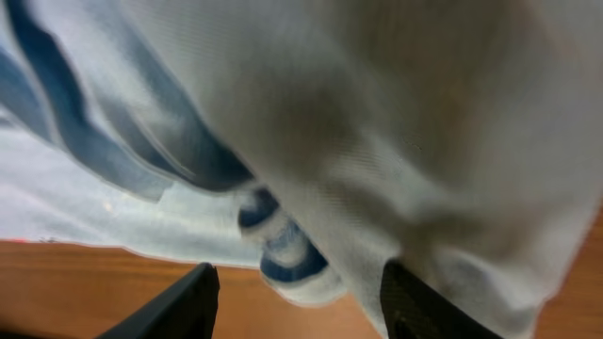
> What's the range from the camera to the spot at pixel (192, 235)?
roughly 0.163 m
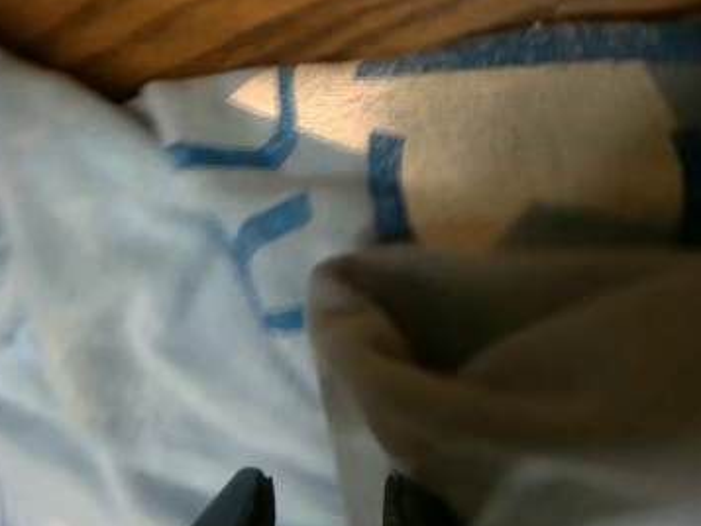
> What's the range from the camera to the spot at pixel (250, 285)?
roughly 0.131 m
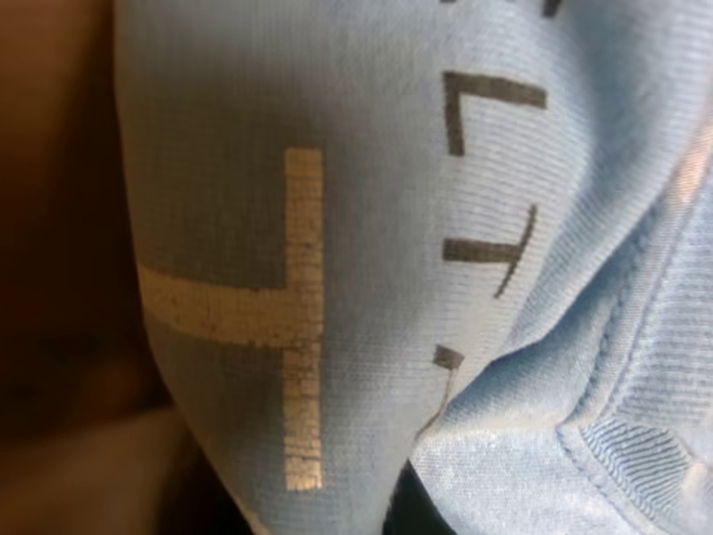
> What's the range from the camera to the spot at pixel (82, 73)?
roughly 0.084 m
